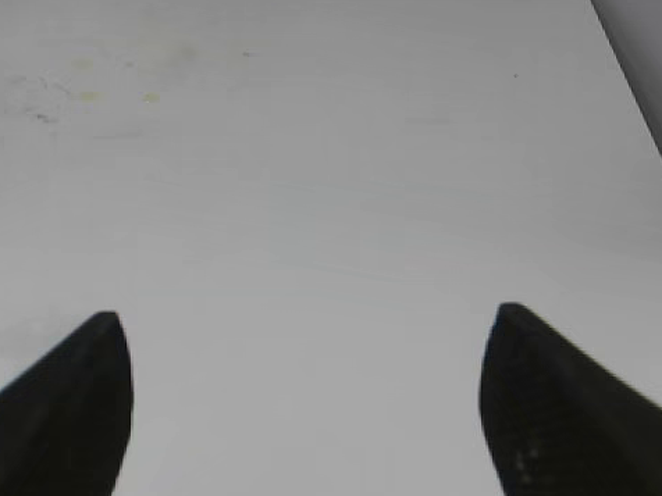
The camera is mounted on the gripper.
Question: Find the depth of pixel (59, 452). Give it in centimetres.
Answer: About 9 cm

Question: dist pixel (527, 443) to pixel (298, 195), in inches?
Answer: About 12 in

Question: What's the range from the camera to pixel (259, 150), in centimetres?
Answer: About 42 cm

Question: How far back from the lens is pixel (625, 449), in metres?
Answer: About 0.08 m

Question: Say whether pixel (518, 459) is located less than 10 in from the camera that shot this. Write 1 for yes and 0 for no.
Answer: 1

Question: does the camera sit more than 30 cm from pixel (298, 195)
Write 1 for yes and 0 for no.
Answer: 1

